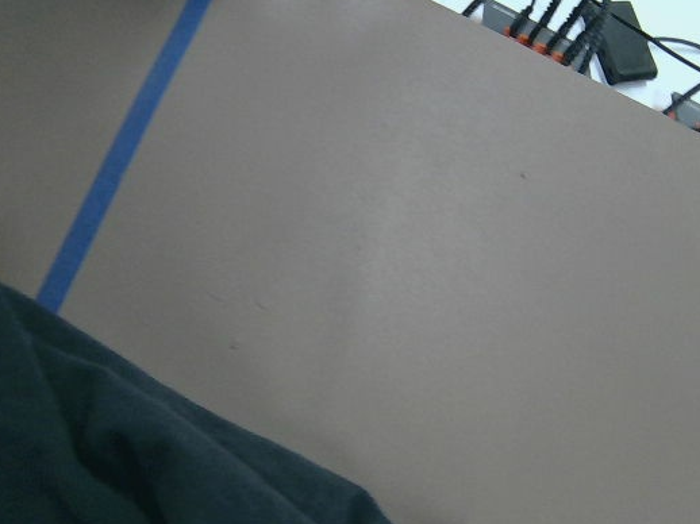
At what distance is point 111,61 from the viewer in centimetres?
28.2

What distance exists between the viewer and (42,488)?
20.7cm

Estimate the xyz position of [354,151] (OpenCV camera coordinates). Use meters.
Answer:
(0.002, -0.054, 0.306)

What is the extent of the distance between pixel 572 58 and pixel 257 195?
243 millimetres

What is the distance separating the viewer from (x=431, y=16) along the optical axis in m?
0.342

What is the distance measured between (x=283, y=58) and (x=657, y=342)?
9.61 inches

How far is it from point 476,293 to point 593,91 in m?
0.152

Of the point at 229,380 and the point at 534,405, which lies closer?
the point at 229,380

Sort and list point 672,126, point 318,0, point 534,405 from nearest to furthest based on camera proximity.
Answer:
1. point 534,405
2. point 318,0
3. point 672,126

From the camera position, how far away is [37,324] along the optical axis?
0.761ft

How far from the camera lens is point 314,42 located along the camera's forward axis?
0.315 metres

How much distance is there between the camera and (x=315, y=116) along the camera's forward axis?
30.5 cm

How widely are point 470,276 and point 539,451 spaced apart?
89 mm

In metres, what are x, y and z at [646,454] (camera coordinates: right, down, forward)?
(0.149, 0.097, 0.311)

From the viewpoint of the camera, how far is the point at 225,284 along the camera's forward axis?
27.1 centimetres

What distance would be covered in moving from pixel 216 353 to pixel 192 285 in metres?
0.031

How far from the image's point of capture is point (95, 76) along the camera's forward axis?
0.911 feet

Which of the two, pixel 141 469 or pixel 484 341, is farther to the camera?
pixel 484 341

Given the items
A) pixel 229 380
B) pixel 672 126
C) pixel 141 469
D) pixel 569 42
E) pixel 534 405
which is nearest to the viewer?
pixel 141 469

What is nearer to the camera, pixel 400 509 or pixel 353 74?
pixel 400 509

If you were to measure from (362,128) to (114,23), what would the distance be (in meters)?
0.124

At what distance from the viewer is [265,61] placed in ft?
0.999

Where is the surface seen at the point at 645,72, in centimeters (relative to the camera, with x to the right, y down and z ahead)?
(24.2, -15.6, 51.0)
